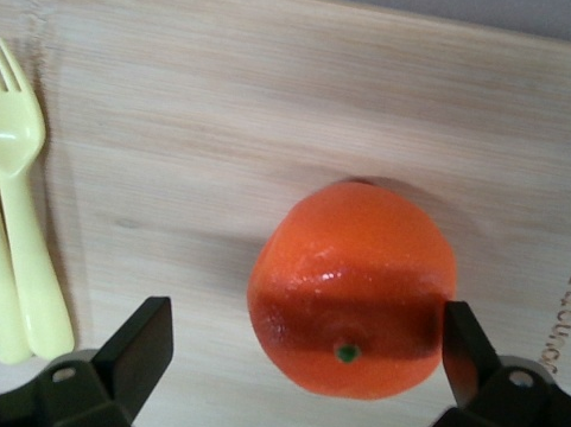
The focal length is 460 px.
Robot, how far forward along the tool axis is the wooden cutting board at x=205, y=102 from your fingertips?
I'd say 24 mm.
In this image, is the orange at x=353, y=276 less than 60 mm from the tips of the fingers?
Yes.
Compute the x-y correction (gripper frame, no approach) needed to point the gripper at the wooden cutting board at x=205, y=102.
You'd move 41 mm to the left and 80 mm up.
